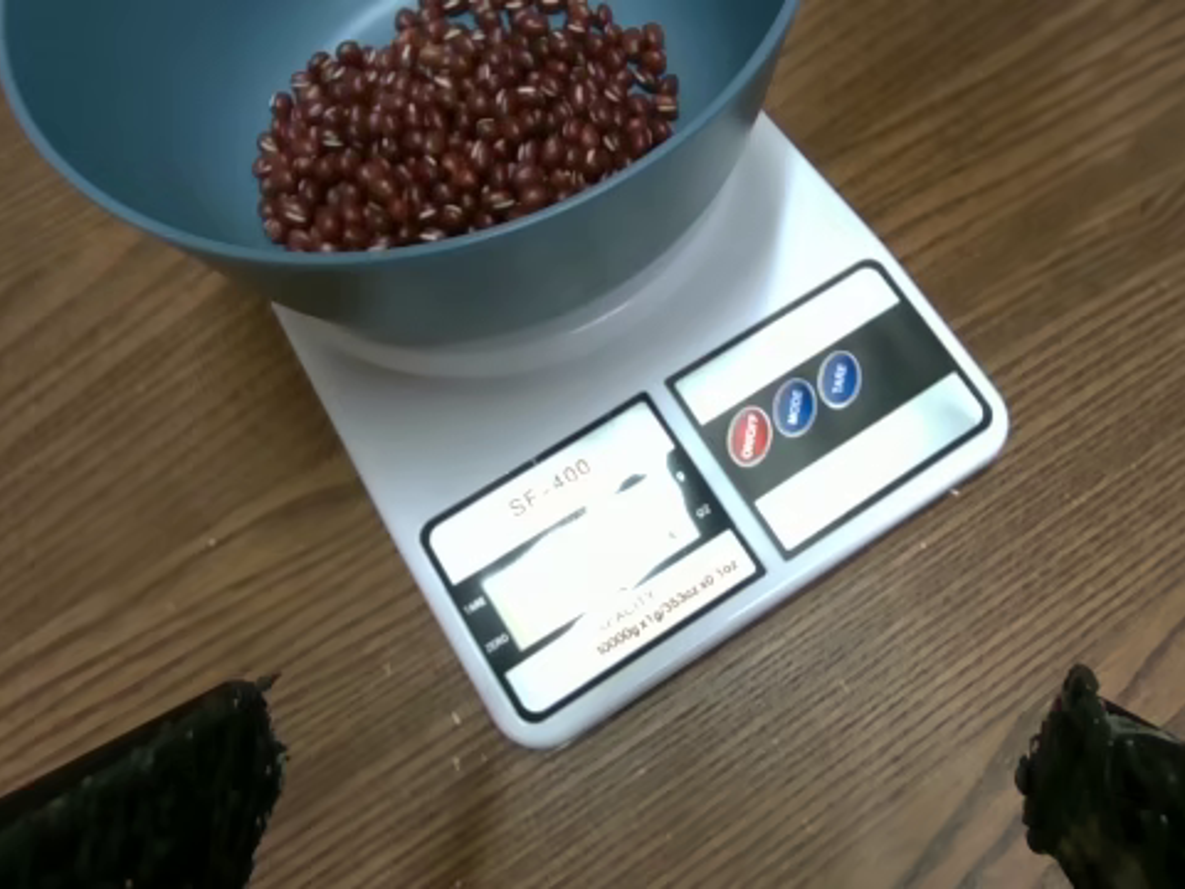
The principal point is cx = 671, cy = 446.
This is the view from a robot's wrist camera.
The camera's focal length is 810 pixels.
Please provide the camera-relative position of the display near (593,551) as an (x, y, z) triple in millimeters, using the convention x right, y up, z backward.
(-19, -26, -198)
